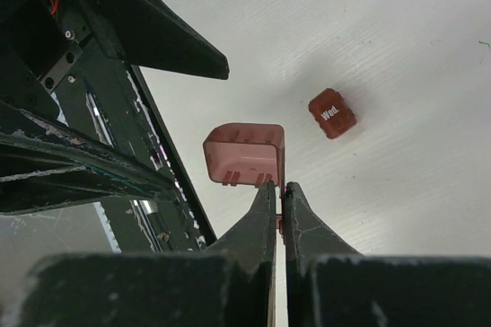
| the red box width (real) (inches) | 1.1 |
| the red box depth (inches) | 11.8 |
